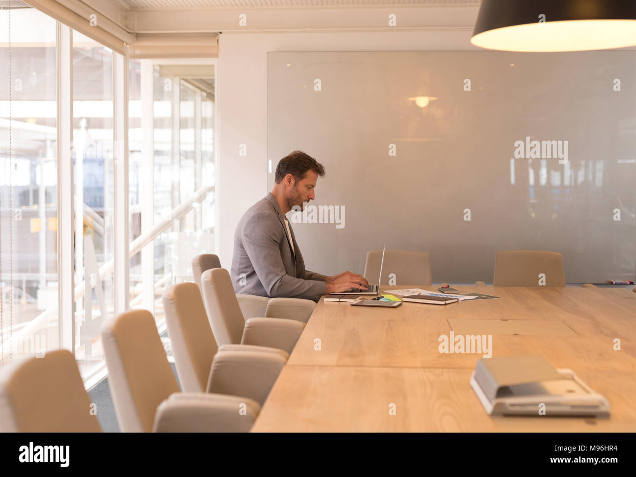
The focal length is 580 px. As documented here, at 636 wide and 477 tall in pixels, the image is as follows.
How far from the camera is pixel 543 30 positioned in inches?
111

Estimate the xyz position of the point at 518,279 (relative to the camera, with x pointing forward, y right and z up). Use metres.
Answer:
(4.38, 1.52, -0.31)

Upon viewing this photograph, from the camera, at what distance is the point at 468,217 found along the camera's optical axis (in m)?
5.10

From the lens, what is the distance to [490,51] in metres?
5.00

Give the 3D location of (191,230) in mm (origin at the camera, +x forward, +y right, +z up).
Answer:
(5559, -1212, 74)

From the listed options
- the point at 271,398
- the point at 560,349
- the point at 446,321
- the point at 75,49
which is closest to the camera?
the point at 271,398

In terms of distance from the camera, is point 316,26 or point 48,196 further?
point 316,26

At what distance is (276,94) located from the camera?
515 cm

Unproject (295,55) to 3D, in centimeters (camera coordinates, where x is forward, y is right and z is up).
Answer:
(513, -20, 162)

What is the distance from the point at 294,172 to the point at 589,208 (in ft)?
9.28

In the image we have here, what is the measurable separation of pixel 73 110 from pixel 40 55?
1.47 ft

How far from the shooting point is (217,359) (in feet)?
7.18

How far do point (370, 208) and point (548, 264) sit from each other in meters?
1.57

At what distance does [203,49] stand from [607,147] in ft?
12.1

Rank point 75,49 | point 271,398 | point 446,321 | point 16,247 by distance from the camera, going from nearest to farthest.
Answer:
point 271,398, point 446,321, point 16,247, point 75,49

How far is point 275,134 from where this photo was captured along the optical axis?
5.18 m

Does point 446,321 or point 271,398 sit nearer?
point 271,398

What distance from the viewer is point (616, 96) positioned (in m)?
5.00

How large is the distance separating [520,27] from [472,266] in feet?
8.76

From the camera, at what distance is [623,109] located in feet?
16.4

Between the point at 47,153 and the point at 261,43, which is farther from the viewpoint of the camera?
the point at 261,43

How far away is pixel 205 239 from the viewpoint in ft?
18.3

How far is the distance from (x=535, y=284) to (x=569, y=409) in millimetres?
3015
